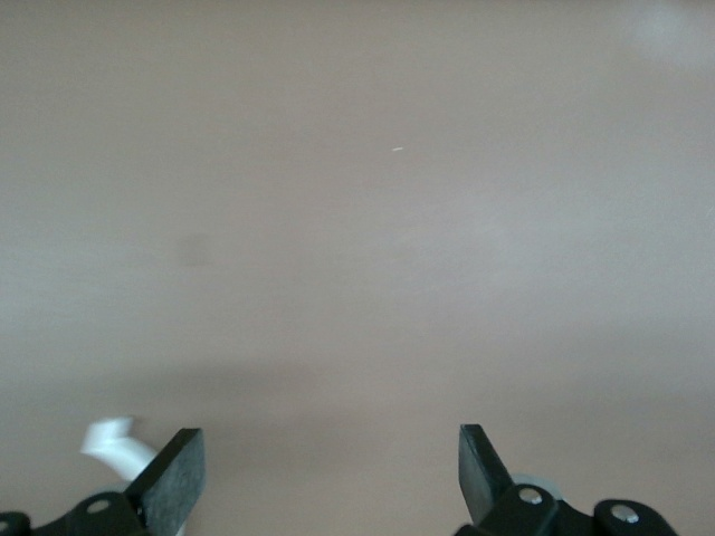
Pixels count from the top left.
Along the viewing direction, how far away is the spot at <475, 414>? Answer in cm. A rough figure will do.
Roughly 41 cm
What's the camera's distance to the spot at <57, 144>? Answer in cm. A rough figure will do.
Roughly 40 cm
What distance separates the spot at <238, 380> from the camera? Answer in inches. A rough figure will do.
Roughly 16 in
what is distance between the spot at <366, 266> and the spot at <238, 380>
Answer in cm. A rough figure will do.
Roughly 16 cm
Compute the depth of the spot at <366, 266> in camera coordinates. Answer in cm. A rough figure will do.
Roughly 41 cm
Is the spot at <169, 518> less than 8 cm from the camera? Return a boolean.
False
